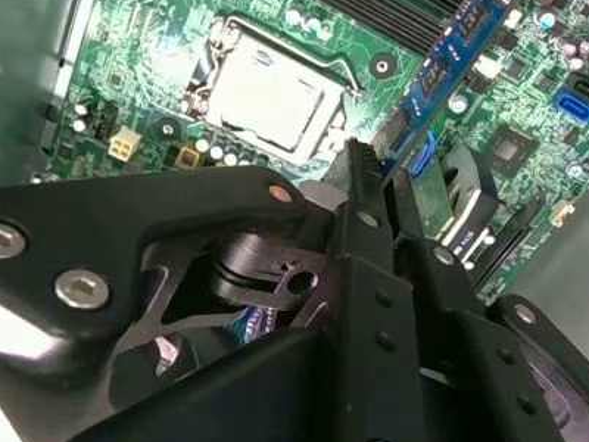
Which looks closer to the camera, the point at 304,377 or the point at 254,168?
the point at 304,377

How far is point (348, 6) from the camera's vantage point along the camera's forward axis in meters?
0.245

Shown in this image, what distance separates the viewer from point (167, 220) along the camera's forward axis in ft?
0.306

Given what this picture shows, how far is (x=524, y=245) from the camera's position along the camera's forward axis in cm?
29.5

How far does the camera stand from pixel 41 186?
0.284 ft

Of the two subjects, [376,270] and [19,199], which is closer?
[19,199]

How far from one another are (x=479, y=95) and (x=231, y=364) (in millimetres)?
216

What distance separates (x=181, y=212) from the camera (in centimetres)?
9.7

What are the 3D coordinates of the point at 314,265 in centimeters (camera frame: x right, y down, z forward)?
(0.4, 0.9, 12.1)

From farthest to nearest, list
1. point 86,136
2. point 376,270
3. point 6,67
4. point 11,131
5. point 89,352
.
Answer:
point 86,136
point 11,131
point 6,67
point 376,270
point 89,352

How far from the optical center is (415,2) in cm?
24.1

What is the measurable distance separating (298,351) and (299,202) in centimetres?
4.2

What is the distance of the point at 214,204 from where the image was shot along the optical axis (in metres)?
0.103

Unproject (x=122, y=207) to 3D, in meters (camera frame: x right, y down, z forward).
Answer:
(-0.026, -0.002, 0.091)

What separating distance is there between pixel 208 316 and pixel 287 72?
0.170 m

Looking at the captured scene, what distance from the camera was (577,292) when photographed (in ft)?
0.853

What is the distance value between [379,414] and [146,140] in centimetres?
24.2

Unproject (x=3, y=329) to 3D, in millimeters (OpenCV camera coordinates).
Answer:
(-34, 13, 69)

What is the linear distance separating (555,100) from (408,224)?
0.515 feet

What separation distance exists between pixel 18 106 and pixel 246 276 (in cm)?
19.2

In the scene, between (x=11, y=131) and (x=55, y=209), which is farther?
(x=11, y=131)

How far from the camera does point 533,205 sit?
0.280 m

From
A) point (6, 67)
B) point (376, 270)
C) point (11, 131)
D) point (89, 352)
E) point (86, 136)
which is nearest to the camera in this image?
point (89, 352)
